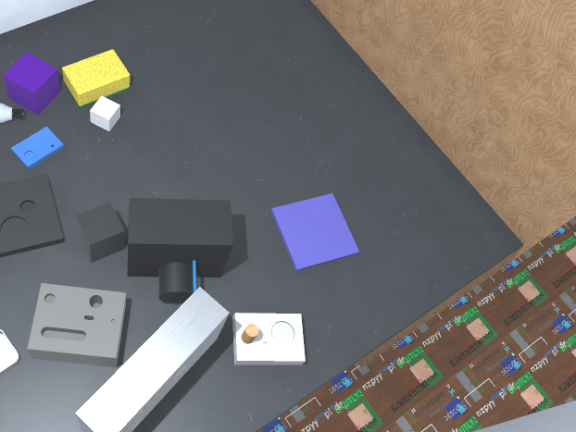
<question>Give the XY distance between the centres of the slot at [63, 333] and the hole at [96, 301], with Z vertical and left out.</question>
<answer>6 centimetres</answer>
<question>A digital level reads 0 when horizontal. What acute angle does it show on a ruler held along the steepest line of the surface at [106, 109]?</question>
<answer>0 deg</answer>
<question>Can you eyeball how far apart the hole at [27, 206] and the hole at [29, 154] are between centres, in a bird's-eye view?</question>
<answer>9 centimetres</answer>
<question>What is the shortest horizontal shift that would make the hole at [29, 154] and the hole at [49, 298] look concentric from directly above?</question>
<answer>25 centimetres</answer>
